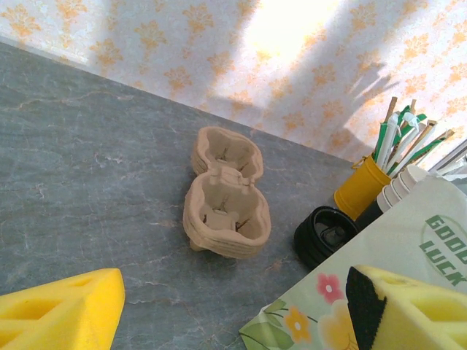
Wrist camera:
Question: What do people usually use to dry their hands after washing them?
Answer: A towel

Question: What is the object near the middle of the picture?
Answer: It is a cup carrier with two round holders.

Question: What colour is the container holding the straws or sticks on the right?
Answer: The container is yellow.

Question: Is the brown pulp cup carrier at pixel 222,197 beyond where the jaws end up after a 38 cm advance along their pointing direction? Answer yes or no.
Answer: No.

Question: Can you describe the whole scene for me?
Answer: A two-cup carrier sits on a dark grey, marble-look surface in front of a wall with an orange floral pattern. To the right are a container of wrapped sticks or straws, some stacked black items and a pale green bag with flowers and writing on it. Two yellow gripper fingers show at the bottom corners.

Question: Does the brown pulp cup carrier at pixel 222,197 appear on the right-hand side relative to the gripper? Answer yes or no.
Answer: No.

